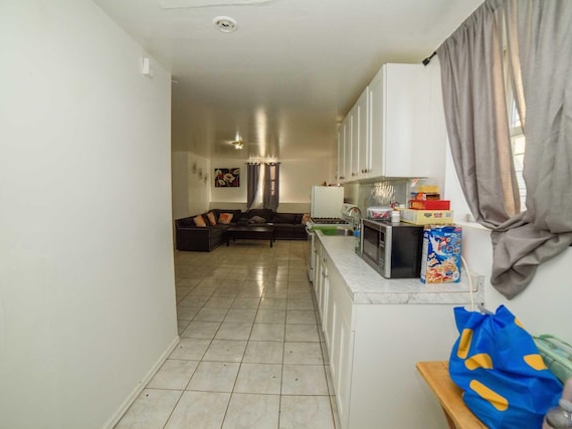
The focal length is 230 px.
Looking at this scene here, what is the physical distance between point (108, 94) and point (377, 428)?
7.48ft

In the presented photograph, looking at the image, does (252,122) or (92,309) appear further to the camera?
(252,122)

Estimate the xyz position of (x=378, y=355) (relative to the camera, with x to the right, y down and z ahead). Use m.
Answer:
(0.46, 0.69, 1.13)

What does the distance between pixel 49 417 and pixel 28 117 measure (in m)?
1.25

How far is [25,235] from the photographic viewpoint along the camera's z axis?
947 mm

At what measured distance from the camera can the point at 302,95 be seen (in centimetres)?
235

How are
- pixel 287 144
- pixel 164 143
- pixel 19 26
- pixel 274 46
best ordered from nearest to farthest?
pixel 19 26 → pixel 274 46 → pixel 164 143 → pixel 287 144

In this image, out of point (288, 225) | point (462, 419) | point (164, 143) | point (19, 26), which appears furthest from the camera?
point (288, 225)

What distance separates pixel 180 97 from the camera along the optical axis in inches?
97.9

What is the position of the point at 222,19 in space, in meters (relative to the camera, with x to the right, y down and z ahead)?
(-0.34, -1.06, 1.28)

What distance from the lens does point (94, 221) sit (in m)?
1.26

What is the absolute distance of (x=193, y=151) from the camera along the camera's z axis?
245 inches

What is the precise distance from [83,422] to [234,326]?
133 centimetres

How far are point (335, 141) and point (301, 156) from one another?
7.43ft

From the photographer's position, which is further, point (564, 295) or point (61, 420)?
point (61, 420)

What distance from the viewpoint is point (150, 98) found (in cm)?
171

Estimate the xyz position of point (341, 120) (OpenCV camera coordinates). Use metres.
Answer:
(0.76, -1.28, 3.12)

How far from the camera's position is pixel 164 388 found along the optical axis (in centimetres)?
165

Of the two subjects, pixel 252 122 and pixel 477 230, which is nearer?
pixel 477 230

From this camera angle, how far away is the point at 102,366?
1.31m

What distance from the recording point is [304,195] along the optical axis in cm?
777

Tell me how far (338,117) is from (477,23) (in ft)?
6.33

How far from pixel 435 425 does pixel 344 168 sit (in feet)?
7.80
